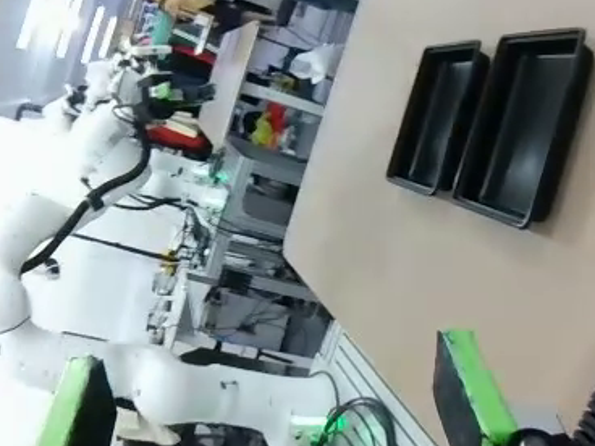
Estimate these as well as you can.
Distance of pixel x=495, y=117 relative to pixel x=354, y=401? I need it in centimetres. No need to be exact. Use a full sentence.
Pixel x=354, y=401 and pixel x=495, y=117 sit about 62 cm from each other.

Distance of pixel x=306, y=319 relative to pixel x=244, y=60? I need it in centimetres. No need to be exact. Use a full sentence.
Pixel x=244, y=60 and pixel x=306, y=319 sit about 174 cm from each other.

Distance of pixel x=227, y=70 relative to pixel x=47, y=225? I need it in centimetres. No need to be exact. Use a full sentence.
Pixel x=47, y=225 and pixel x=227, y=70 sit about 182 cm from each other.

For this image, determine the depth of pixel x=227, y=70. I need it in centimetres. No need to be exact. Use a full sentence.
Relative to the camera, pixel x=227, y=70 sits at a depth of 267 cm.

